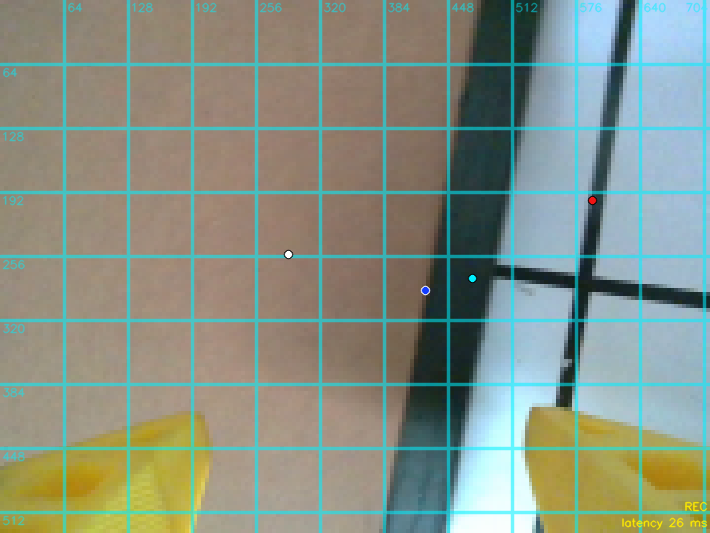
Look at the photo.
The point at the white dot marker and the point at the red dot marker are 9.1 cm apart.
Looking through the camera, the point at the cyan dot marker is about 11.6 cm away.
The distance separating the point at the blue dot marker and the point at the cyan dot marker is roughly 1.5 cm.
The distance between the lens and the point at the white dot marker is 14.5 cm.
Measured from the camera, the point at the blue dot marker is 12.5 cm away.
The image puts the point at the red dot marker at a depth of 11.5 cm.
